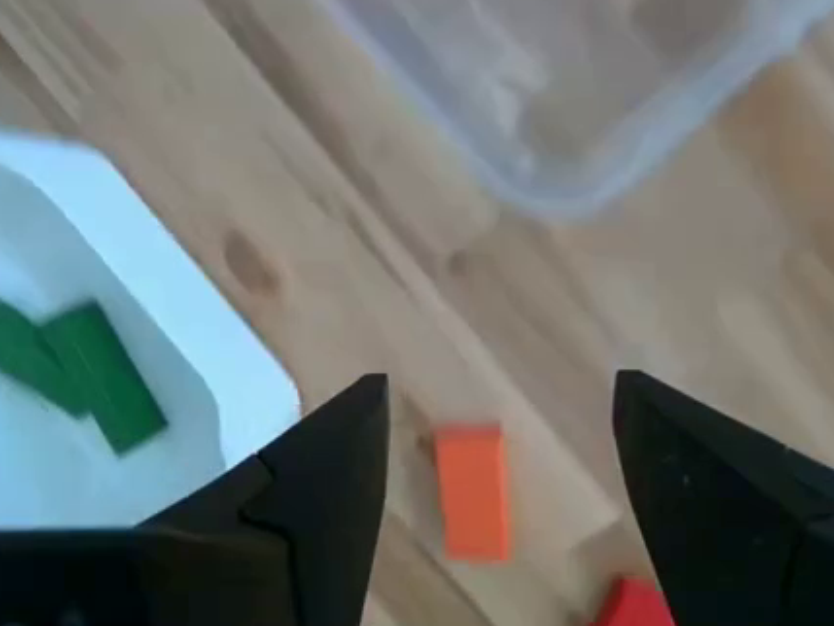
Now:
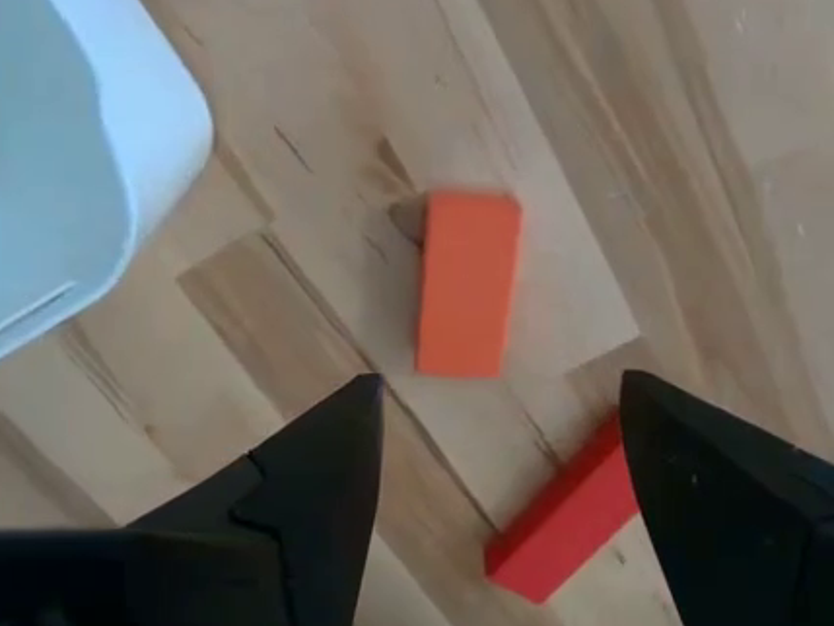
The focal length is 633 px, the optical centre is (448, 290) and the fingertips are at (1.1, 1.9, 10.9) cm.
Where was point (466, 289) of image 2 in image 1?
[468, 493]
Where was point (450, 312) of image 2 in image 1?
[460, 509]
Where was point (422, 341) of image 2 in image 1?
[445, 531]
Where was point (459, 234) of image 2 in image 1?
[461, 452]
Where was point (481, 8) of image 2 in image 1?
[453, 309]
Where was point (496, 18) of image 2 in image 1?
[463, 313]
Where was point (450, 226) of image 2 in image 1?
[453, 447]
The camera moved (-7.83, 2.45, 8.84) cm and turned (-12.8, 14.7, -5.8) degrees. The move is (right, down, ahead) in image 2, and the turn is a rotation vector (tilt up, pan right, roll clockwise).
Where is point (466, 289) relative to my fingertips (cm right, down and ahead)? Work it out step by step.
Match in image 1: (468, 493)
Lens distortion: small
Corrected for the turn = (468, 493) rotated by (12.8, -14.7, 5.8) degrees = (292, 341)
Disparity in x = 292 - 466 = -174 px
Pixels from centre = 292 - 448 = -156 px
Depth = (focal length * move right - pixels from centre * move ahead) / disparity = (633 * (-7.83) - (-156) * 8.84) / (-174) = (-4956.39 - (-1379.04)) / (-174) = -3577.35 / (-174) = 20.6 cm
Right of the camera = (x - centre x) * depth / focal length = (466 - 448) * 20.6 / 633 = 0.6 cm
Down from the camera = (y - centre y) * depth / focal length = (289 - 290) * 20.6 / 633 = 0.0 cm
From the fingertips = (right, down, depth) - fingertips = (0.6, 0.0, 20.6) - (1.1, 1.9, 10.9) = (-0.5, -1.9, 9.7) cm
Between the fingers? no
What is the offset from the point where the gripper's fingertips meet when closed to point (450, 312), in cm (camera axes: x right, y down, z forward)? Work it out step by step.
Match in image 1: (460, 509)
Lens distortion: small
Corrected for the turn = (460, 509) rotated by (12.8, -14.7, 5.8) degrees = (283, 355)
Disparity in x = 283 - 450 = -167 px
Pixels from centre = 283 - 448 = -165 px
Depth = (focal length * move right - pixels from centre * move ahead) / disparity = (633 * (-7.83) - (-165) * 8.84) / (-167) = (-4956.39 - (-1458.6)) / (-167) = -3497.79 / (-167) = 20.9 cm
Right of the camera = (x - centre x) * depth / focal length = (450 - 448) * 20.9 / 633 = 0.1 cm
Down from the camera = (y - centre y) * depth / focal length = (312 - 290) * 20.9 / 633 = 0.7 cm
From the fingertips = (right, down, depth) - fingertips = (0.1, 0.7, 20.9) - (1.1, 1.9, 10.9) = (-1.0, -1.2, 10.0) cm
Between the fingers? no
